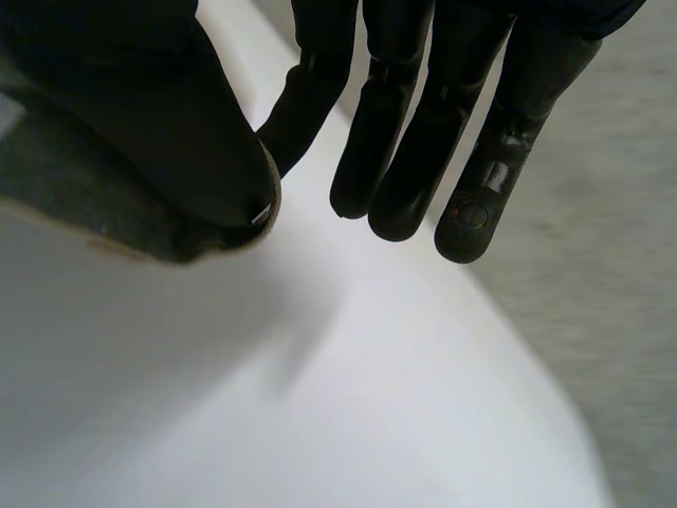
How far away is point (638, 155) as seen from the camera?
45.1 centimetres

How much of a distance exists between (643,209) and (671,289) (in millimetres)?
101

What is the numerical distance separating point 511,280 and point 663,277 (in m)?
0.163

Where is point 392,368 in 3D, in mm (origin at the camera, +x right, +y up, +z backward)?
(34, -68, -240)

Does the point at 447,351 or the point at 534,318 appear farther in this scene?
the point at 534,318

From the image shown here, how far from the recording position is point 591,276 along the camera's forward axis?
500 millimetres

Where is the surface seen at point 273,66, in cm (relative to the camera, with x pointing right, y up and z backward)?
(-6.5, 19.4, -43.8)

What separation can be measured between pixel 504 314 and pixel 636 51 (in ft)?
1.072

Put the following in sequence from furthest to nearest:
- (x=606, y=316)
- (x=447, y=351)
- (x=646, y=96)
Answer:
(x=606, y=316), (x=646, y=96), (x=447, y=351)

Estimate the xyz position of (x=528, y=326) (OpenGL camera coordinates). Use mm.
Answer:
(252, -99, -540)

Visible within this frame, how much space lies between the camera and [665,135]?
438 mm

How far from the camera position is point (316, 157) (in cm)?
36.5

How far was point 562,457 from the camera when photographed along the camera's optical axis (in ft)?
1.310

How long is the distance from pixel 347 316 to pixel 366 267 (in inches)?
2.58

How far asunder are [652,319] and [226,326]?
533mm

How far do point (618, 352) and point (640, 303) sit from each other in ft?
0.228

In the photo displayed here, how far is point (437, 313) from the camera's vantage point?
0.348 m

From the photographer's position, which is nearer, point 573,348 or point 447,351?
point 447,351

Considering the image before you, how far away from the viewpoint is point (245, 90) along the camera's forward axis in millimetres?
337

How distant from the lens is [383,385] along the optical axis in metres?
0.223

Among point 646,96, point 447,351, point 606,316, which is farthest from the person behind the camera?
point 606,316

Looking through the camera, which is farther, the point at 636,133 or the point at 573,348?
the point at 573,348

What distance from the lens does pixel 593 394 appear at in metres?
0.537
